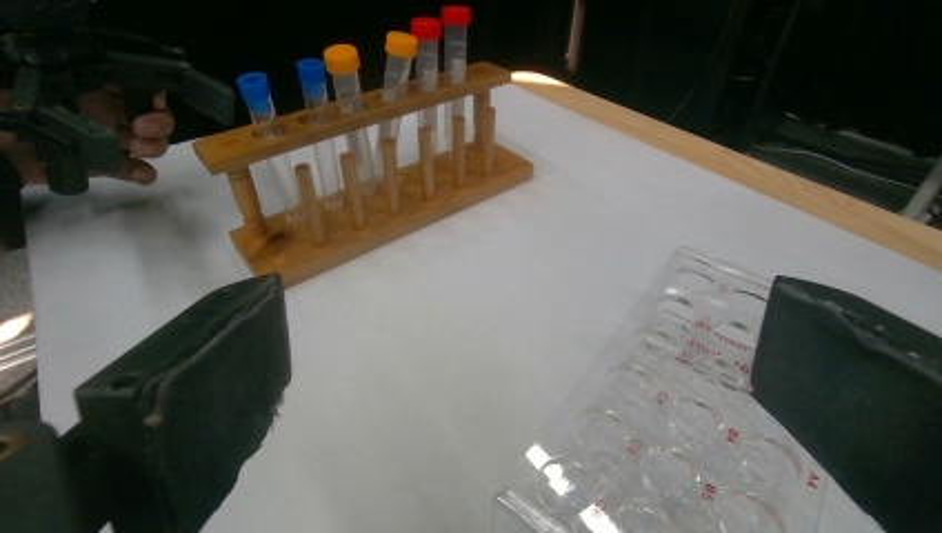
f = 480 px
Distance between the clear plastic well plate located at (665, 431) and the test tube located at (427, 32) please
The distance is about 29.4 cm.
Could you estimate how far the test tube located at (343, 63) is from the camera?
Around 30.2 cm.
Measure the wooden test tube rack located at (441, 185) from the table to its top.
Its top is 8.6 cm up.
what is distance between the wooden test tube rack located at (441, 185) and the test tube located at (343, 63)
The distance is about 12.1 cm.
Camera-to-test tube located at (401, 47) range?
It's 32.6 cm away.
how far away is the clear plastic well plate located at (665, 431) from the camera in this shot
Approximately 16.3 cm.
